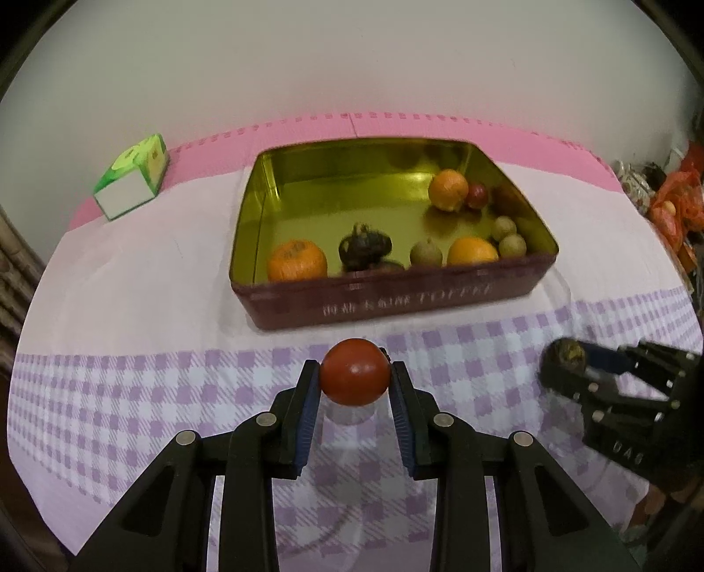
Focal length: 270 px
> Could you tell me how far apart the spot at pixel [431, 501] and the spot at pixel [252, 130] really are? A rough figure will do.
They're about 0.52 meters apart.
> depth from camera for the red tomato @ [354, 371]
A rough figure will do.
The camera is 0.11 meters from the red tomato @ [354, 371].
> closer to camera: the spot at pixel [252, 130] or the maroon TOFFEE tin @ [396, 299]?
The maroon TOFFEE tin @ [396, 299] is nearer.
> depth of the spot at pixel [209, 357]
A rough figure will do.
It's roughly 0.17 meters from the lens.
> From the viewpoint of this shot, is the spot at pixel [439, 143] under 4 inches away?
no
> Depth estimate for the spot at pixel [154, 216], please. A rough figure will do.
About 0.26 meters from the camera.
